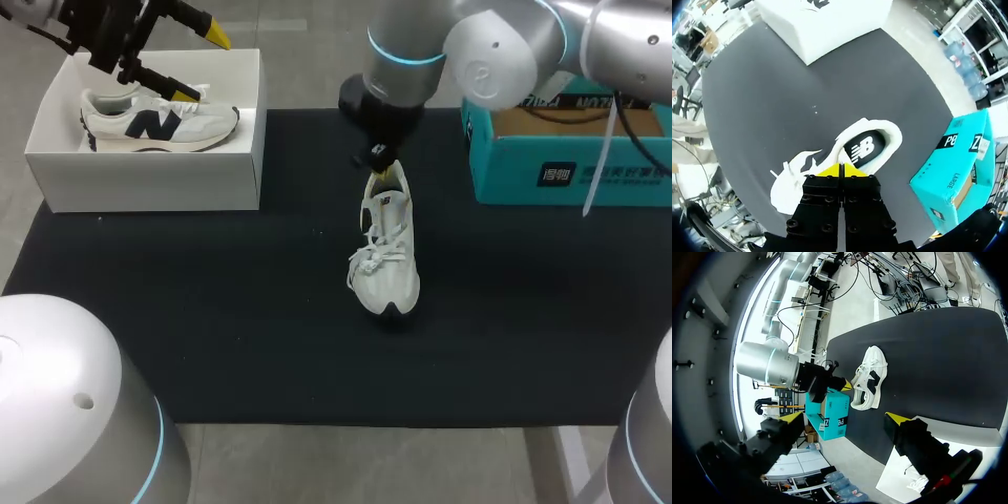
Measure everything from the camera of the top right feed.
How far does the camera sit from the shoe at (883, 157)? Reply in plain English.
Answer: Its depth is about 18.6 centimetres.
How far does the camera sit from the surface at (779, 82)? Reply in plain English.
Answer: Its depth is about 27.5 centimetres.
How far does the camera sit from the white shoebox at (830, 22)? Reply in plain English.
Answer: Its depth is about 18.6 centimetres.
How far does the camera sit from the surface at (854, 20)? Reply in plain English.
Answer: Its depth is about 22.0 centimetres.
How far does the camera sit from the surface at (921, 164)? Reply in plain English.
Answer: Its depth is about 28.0 centimetres.
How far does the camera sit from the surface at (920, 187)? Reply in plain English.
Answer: Its depth is about 22.0 centimetres.
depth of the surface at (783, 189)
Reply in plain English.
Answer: The depth is 20.9 centimetres.
